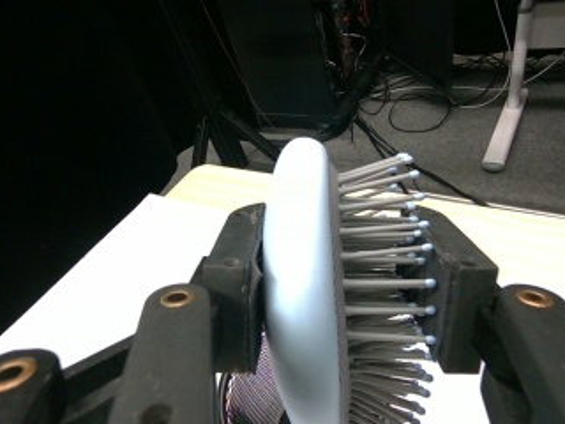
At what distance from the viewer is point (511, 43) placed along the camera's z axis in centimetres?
152.7

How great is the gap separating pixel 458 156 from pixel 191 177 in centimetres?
111.2

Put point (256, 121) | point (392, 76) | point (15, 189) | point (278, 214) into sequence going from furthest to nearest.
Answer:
1. point (392, 76)
2. point (256, 121)
3. point (15, 189)
4. point (278, 214)

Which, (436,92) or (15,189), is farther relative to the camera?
(436,92)

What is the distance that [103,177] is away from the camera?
1.280 meters

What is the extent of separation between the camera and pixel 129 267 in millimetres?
443

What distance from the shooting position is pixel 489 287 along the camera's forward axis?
2.80 inches

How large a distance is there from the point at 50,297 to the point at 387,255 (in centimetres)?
46.7

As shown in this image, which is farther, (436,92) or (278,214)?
(436,92)

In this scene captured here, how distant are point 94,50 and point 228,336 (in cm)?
133.4

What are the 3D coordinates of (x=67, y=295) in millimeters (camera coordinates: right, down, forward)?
(-239, 94, 439)

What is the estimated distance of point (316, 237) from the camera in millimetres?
77

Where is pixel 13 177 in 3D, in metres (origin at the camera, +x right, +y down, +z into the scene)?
(-0.705, -0.090, 1.037)

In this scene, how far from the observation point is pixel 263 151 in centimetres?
152.9

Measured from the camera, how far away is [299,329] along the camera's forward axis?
7.4 centimetres

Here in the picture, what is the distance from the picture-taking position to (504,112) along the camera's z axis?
55.73 inches

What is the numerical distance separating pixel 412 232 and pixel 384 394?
0.039 meters

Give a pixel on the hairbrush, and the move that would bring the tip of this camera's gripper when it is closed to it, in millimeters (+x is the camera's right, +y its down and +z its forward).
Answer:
(302, 283), offset (-10, 7, -38)
